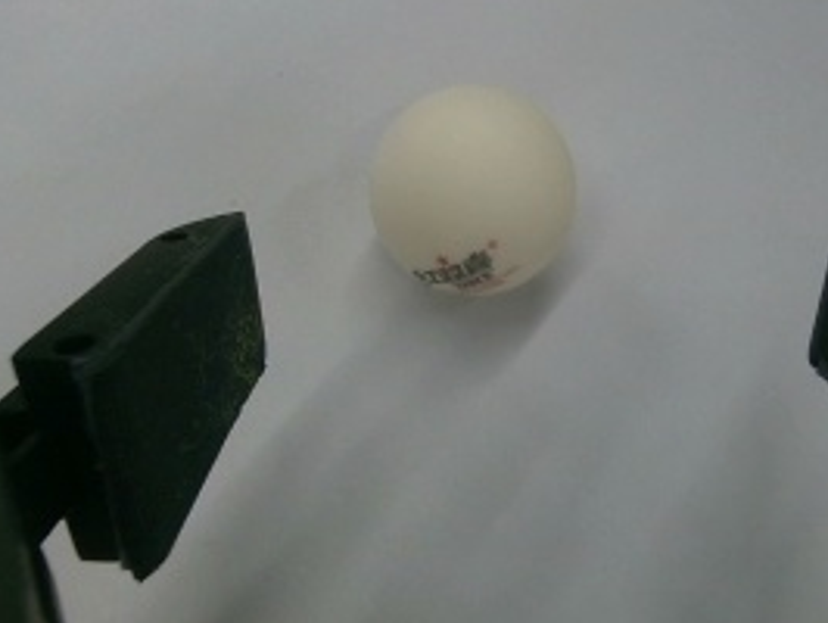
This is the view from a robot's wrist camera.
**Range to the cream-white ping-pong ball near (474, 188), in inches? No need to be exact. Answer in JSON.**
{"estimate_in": 4}

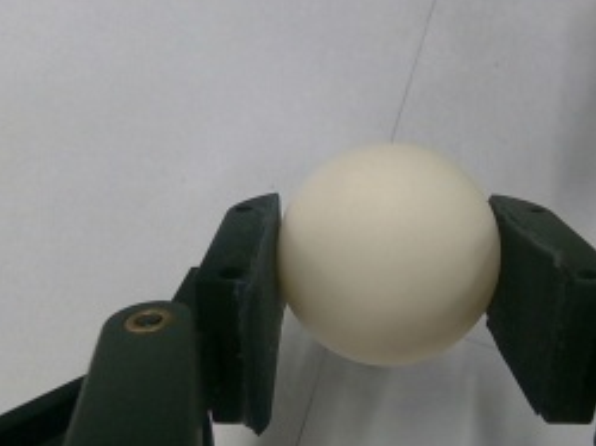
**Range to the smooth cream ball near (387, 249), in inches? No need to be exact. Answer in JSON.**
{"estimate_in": 3}

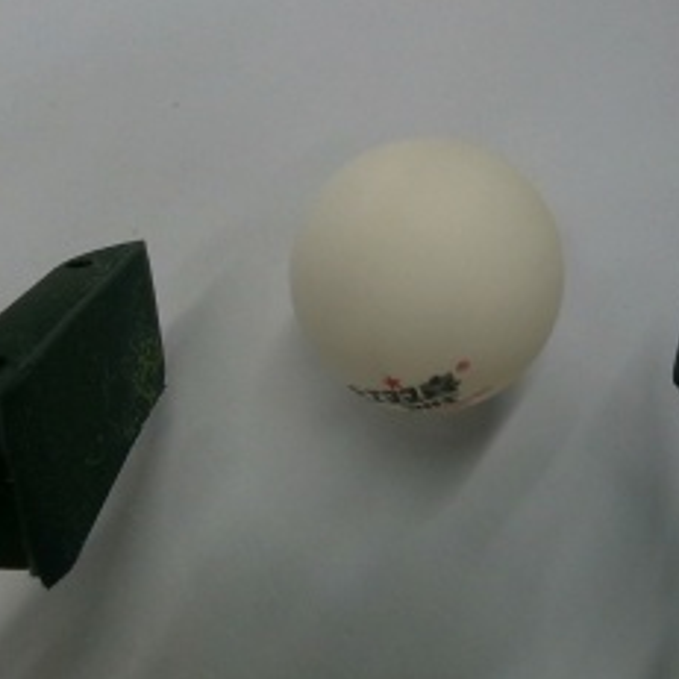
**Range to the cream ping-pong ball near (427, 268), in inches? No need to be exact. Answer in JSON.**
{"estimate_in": 3}

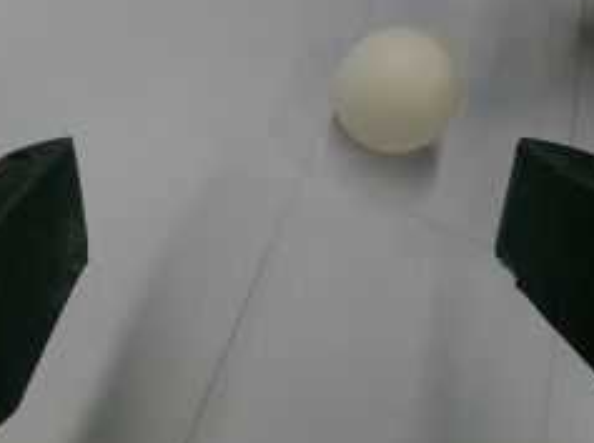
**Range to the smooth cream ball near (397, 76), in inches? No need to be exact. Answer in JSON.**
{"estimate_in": 6}

